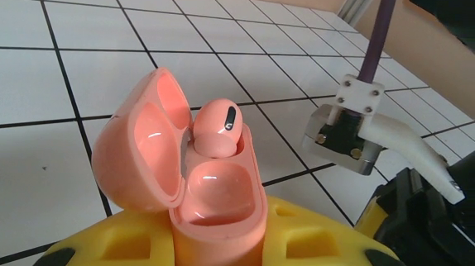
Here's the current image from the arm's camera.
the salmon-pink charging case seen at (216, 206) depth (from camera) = 7.4cm.
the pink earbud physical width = 1.5cm.
